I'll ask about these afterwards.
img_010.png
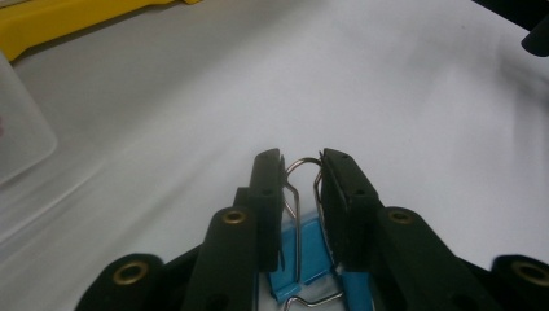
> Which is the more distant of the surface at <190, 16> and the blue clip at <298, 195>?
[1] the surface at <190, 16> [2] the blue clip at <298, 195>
[1]
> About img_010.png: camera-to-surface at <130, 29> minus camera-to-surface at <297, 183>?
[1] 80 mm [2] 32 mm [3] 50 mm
[2]
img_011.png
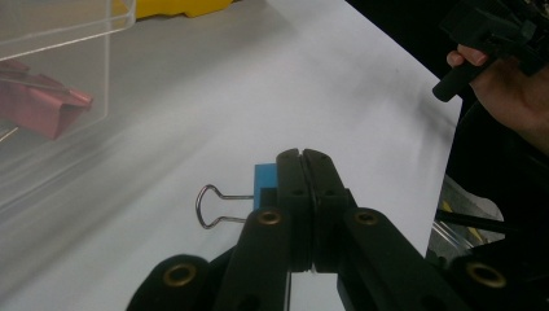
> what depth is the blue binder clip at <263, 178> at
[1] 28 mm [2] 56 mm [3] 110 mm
[3]
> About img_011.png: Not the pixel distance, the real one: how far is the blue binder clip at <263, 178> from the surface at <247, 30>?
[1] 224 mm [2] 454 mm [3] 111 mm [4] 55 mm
[1]
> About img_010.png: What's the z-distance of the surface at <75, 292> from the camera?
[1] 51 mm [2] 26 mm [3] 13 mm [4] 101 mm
[4]
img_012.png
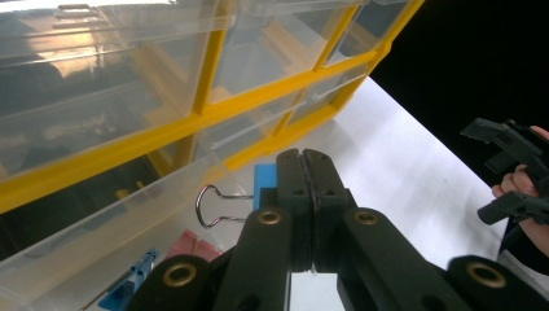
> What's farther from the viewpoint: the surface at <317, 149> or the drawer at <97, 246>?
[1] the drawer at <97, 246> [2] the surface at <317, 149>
[2]
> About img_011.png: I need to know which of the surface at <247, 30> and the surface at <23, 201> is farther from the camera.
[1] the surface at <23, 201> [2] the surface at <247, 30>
[2]
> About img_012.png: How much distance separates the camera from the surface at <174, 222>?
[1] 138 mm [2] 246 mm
[2]
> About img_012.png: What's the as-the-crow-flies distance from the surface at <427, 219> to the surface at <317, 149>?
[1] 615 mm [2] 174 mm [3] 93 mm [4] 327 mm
[2]
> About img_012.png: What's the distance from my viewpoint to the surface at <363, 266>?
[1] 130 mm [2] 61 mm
[2]
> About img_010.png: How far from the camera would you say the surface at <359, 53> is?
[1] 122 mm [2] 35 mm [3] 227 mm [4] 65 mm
[3]
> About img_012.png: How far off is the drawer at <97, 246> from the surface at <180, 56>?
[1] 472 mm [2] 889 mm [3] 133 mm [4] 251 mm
[3]
